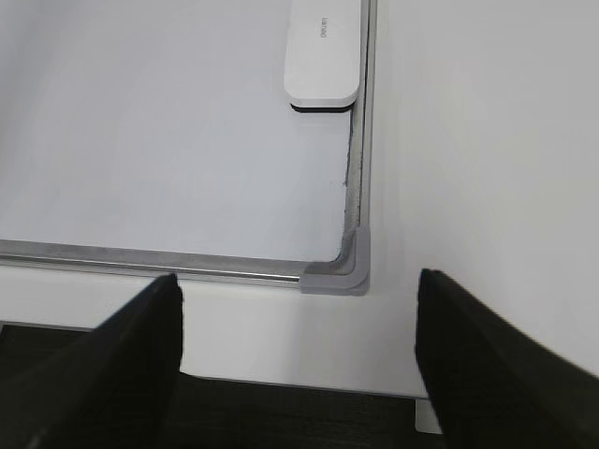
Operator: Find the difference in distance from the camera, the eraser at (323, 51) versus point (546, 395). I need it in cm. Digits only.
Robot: 30.7
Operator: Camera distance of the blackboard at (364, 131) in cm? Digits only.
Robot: 36.6
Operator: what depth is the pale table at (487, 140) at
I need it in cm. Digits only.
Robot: 35.9
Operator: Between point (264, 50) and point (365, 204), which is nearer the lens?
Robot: point (365, 204)
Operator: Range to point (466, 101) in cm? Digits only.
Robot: 37.7
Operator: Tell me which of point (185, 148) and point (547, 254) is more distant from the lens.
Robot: point (185, 148)
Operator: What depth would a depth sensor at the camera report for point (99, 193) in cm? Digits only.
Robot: 36.2
